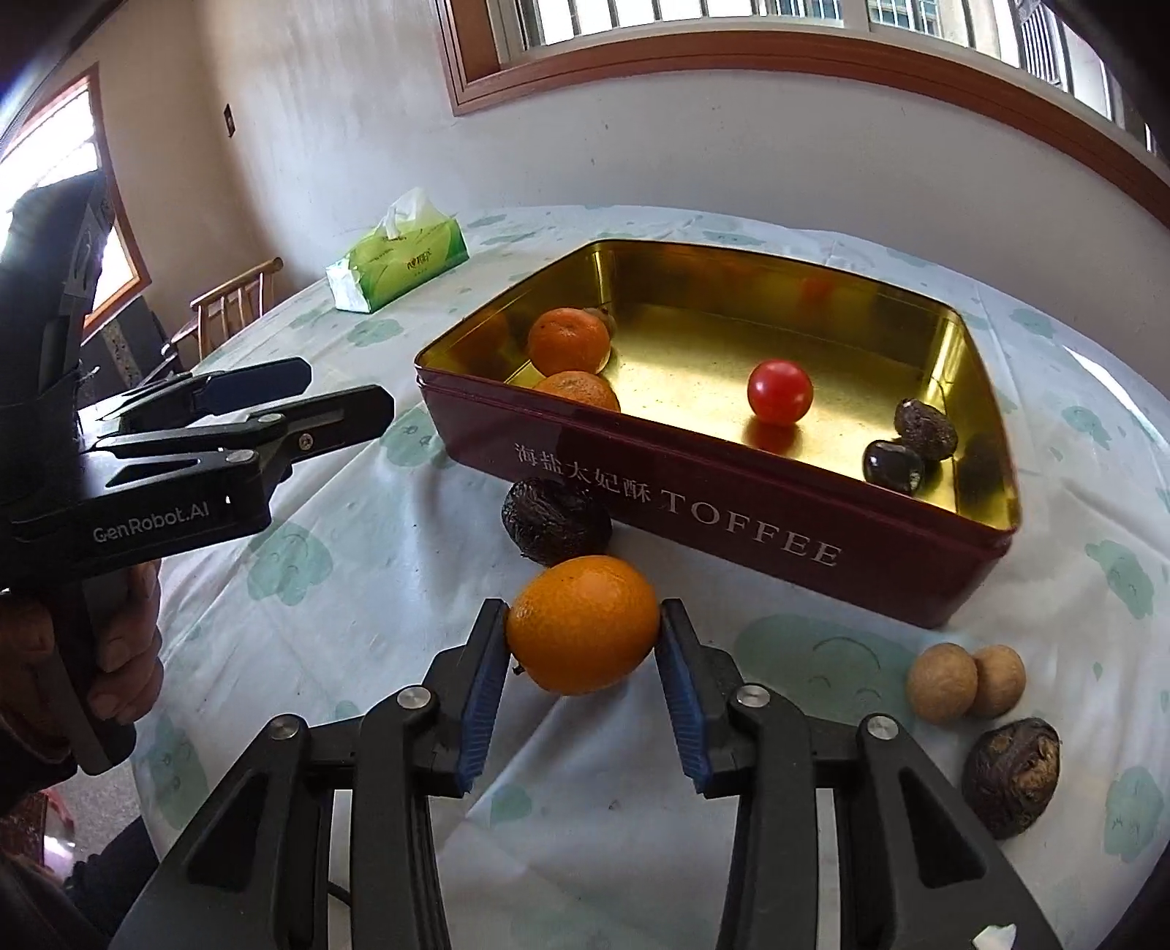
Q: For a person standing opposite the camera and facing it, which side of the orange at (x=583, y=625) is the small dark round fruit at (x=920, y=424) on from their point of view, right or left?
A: Left.
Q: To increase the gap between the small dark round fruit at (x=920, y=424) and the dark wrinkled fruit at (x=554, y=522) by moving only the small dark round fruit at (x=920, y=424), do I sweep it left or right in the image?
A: Right.
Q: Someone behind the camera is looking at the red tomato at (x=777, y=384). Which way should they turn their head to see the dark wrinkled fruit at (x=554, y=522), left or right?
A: Left.
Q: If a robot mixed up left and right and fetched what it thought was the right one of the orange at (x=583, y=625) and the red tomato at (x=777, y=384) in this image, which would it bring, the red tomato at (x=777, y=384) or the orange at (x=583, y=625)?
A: The orange.
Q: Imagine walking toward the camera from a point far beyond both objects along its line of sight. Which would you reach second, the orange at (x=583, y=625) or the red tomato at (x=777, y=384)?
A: The orange.
